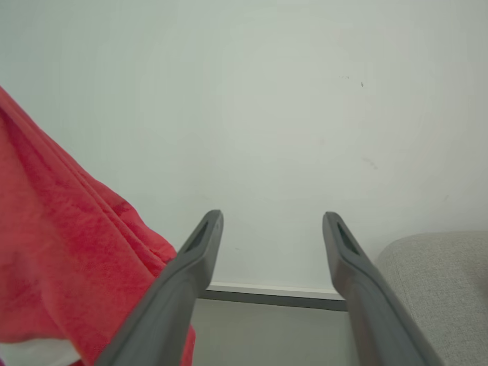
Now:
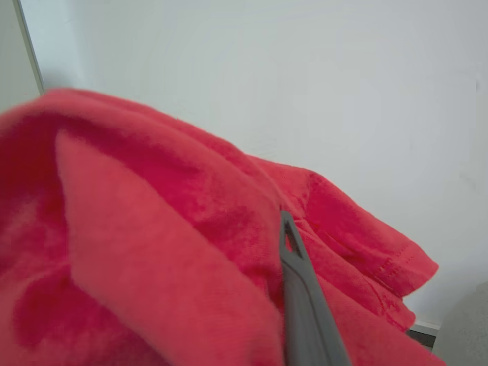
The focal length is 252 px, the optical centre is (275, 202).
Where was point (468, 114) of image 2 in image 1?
[359, 109]
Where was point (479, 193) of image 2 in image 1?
[379, 173]
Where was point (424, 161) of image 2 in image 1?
[334, 151]
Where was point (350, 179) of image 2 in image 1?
[278, 174]
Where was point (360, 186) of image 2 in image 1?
[286, 179]
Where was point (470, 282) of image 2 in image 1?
[387, 248]
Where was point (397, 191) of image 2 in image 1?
[317, 179]
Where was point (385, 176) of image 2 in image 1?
[306, 168]
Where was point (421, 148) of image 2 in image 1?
[329, 140]
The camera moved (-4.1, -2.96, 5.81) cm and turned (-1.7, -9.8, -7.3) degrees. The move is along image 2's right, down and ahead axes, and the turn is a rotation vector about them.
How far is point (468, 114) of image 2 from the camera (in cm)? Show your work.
Same point in image 1: (359, 109)
Lens distortion: too large to triangulate
Estimated depth: about 40.1 cm
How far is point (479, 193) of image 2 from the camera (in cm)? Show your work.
Same point in image 1: (379, 173)
Lens distortion: too large to triangulate
Estimated depth: about 43.8 cm
